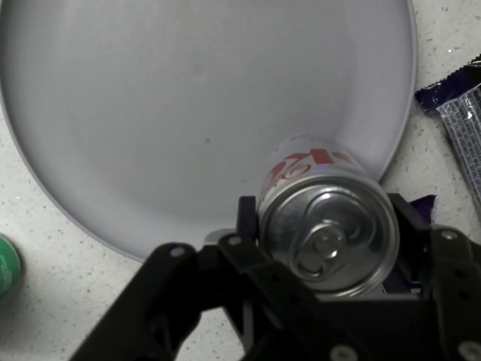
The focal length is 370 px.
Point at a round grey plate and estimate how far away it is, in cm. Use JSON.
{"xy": [159, 89], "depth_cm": 24.3}
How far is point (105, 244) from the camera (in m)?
0.249
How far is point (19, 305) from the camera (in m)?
0.282
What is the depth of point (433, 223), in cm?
24.6
